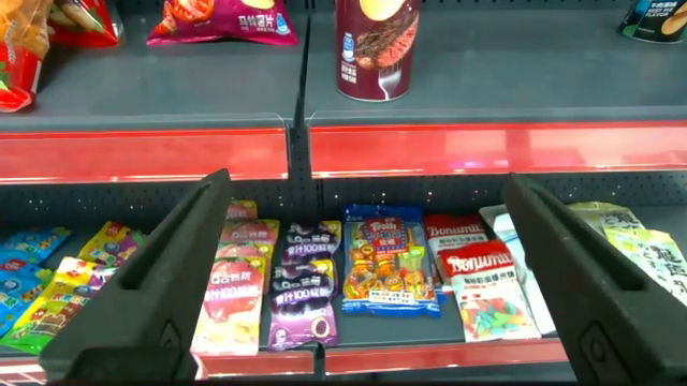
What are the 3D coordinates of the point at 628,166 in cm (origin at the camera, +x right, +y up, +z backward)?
(22.2, 2.9, -27.0)

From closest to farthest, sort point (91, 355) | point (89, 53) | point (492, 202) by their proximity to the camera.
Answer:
point (91, 355), point (89, 53), point (492, 202)

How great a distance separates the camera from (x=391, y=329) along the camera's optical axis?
1.833ft

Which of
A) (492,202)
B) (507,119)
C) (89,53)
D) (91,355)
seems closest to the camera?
(91,355)

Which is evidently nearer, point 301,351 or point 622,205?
point 301,351

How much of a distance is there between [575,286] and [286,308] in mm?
535

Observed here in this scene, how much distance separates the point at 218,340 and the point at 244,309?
0.059 m

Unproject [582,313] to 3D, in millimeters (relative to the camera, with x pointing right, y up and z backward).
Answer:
(58, -27, -84)

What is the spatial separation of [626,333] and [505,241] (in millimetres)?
624

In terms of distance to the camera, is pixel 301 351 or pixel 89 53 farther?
pixel 301 351

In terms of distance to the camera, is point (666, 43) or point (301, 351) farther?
point (301, 351)

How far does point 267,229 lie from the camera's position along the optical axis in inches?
27.00

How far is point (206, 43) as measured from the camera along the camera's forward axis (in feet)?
1.271

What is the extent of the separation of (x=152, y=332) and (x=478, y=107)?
265 mm

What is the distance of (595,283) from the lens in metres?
0.079

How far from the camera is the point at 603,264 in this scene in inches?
3.33

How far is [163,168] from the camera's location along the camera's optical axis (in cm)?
26.1

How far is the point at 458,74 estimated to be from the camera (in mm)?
317

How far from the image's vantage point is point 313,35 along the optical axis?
40.3cm

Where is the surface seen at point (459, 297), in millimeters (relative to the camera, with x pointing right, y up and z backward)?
(194, -162, -587)

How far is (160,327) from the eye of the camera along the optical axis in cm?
7.3

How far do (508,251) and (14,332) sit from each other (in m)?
0.868

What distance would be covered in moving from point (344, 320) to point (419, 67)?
0.410m
